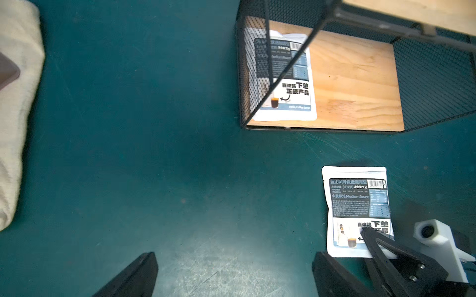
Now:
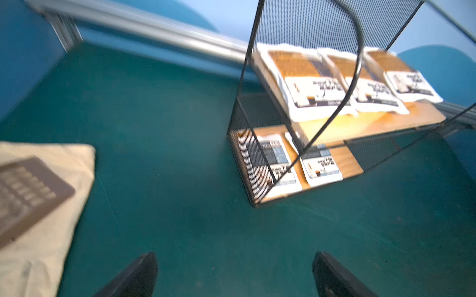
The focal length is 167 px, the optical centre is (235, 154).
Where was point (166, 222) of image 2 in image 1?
[147, 129]
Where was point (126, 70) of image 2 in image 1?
out of view
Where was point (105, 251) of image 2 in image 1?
[71, 151]
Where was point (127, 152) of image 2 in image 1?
[89, 26]
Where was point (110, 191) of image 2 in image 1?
[70, 79]
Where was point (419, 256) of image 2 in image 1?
[429, 207]
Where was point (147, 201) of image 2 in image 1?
[121, 100]
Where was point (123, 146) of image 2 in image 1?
[82, 15]
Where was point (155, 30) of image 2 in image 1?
out of view
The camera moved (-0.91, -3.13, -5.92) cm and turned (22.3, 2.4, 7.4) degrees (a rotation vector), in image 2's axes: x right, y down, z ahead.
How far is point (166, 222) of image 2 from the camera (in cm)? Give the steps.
Same point in image 1: (147, 129)
Lens distortion: small
Without the rotation = (147, 129) rotated by (-22.3, -2.4, -7.4) degrees = (136, 208)
Disparity in x = 136 - 166 = -30 px
Pixels from centre = 136 - 235 = -99 px
Depth = (focal length * move right - pixels from centre * move ahead) / disparity = (167 * (-0.91) - (-99) * (-5.92)) / (-30) = (-151.97 - 586.08) / (-30) = -738.05 / (-30) = 24.6 cm
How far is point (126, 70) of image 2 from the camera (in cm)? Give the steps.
Same point in image 1: out of view, so can't triangulate
Estimated depth: about 36.8 cm
